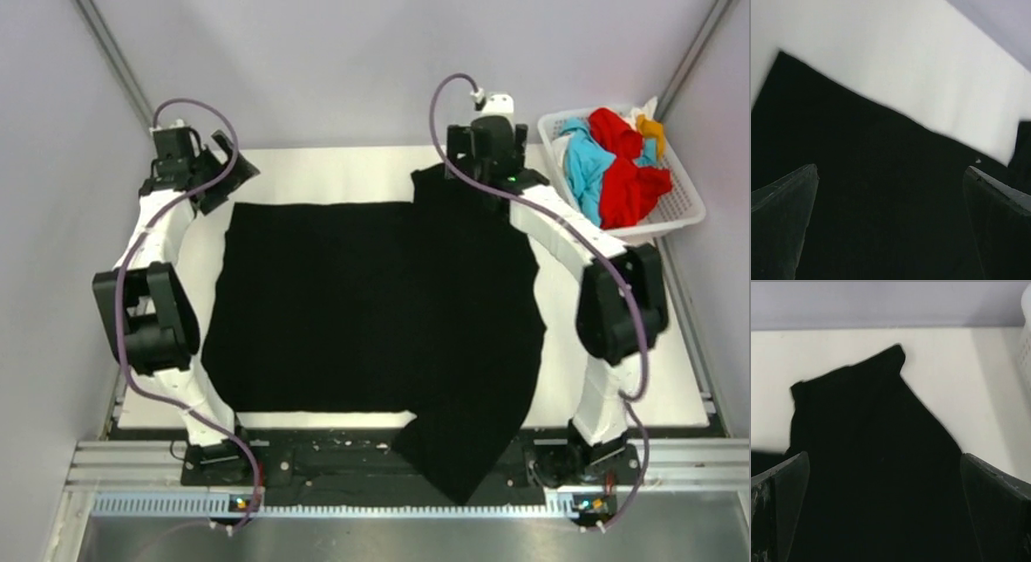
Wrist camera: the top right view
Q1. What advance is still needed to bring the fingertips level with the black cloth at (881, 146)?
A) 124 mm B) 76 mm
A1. A) 124 mm

